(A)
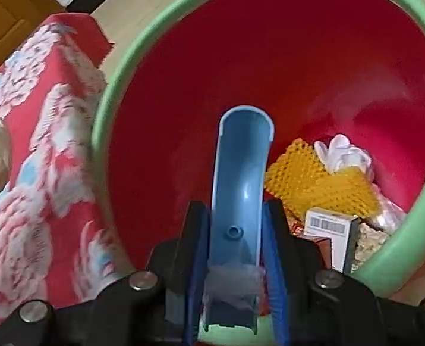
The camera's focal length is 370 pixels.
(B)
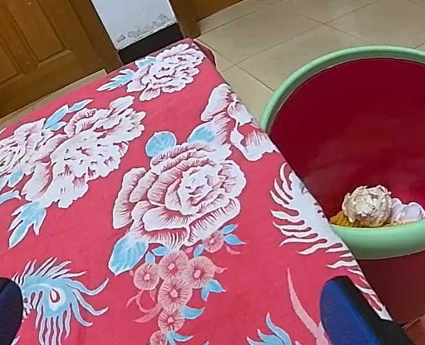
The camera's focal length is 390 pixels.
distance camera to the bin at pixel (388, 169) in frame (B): 47.2 centimetres
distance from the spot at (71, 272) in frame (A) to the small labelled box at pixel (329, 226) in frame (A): 23.2 centimetres
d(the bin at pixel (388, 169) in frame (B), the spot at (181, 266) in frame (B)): 34.1 centimetres
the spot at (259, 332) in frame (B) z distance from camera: 20.1 centimetres
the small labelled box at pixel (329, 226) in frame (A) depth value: 32.6 centimetres
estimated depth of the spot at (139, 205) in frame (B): 31.0 centimetres
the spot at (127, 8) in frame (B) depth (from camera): 179.2 centimetres
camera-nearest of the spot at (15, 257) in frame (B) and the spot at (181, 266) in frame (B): the spot at (181, 266) in frame (B)
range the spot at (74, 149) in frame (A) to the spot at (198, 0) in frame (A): 14.3 centimetres
